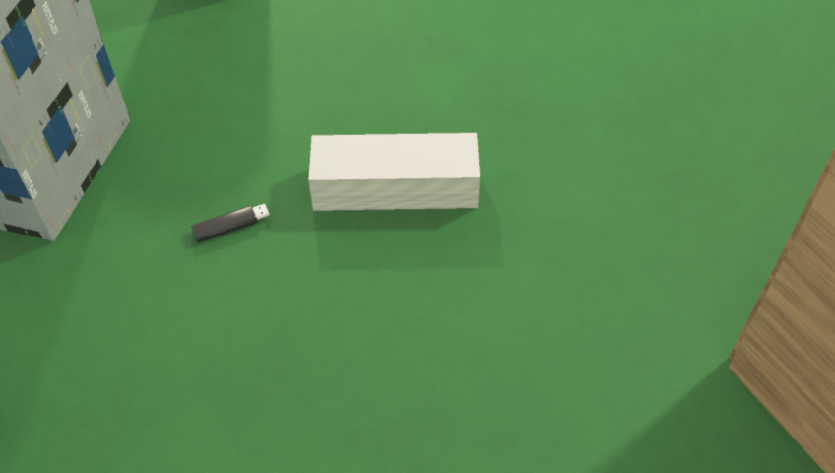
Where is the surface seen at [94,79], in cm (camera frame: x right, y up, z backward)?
(-16.9, 8.2, -49.4)

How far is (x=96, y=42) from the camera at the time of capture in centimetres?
48.9

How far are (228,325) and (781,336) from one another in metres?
0.252

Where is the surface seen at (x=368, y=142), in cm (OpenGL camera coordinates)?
(-2.6, 5.0, -49.7)

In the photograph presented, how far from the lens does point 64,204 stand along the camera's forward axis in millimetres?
491

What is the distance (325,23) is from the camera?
59.3 centimetres

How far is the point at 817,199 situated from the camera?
343 millimetres

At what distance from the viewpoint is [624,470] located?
412 mm

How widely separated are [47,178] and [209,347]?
0.393ft

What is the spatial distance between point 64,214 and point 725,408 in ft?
1.126

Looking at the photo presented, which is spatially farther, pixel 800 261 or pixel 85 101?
pixel 85 101

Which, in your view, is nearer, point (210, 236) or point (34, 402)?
point (34, 402)

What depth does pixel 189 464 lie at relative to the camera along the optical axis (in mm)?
414

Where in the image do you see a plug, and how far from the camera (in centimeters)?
[228, 223], 48.9 centimeters

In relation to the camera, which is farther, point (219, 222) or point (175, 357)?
point (219, 222)

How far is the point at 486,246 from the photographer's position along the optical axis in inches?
19.13

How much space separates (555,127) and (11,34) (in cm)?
28.6

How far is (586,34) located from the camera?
58.5cm
